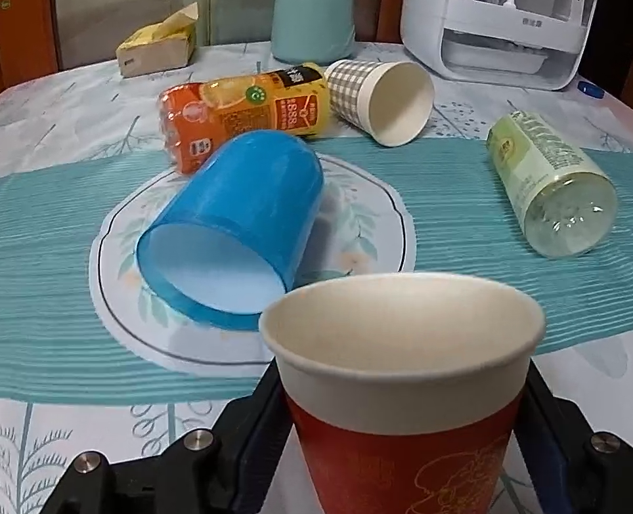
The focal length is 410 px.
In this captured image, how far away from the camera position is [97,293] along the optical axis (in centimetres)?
20.5

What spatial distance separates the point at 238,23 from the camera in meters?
0.61

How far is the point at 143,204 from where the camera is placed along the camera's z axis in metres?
0.26

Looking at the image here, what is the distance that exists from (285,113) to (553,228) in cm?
20.3

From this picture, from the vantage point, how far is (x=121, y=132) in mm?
352

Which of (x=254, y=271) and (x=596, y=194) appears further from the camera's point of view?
(x=596, y=194)

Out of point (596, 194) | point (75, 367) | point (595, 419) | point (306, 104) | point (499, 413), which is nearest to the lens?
point (499, 413)

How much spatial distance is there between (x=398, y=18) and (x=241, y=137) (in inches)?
21.18

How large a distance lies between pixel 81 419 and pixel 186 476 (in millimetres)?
120

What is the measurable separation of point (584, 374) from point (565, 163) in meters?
0.12

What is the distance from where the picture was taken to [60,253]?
0.23 meters

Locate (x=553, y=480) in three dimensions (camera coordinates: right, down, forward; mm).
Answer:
(46, 47, 63)

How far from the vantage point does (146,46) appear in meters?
0.46

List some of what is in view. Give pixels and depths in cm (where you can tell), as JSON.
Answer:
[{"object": "pale round mat", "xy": [373, 209], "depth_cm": 25.7}, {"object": "clear green-labelled bottle", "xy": [551, 183]}, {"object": "blue plastic cup", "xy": [232, 235], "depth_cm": 15.1}, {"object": "teal striped runner", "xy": [630, 242], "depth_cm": 23.7}, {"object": "orange juice bottle", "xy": [245, 114], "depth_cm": 27.3}, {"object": "checked paper cup", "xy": [383, 101], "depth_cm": 30.5}]

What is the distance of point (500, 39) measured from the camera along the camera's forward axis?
425 mm

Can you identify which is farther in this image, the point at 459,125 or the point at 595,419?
the point at 459,125

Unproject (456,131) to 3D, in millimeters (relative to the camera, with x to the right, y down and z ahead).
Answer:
(129, -120, 354)

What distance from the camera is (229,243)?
155 mm
